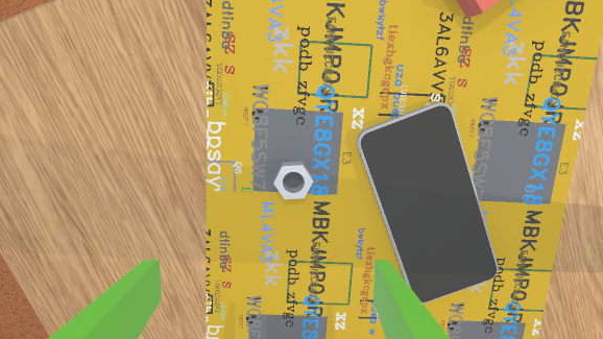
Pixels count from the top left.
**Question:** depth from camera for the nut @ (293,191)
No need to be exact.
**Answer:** 12 inches

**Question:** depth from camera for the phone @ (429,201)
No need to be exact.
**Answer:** 13 inches

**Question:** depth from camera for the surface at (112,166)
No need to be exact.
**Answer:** 12 inches

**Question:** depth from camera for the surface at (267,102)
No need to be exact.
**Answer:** 12 inches

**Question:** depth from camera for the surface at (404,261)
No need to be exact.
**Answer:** 13 inches

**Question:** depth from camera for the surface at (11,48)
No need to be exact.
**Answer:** 12 inches

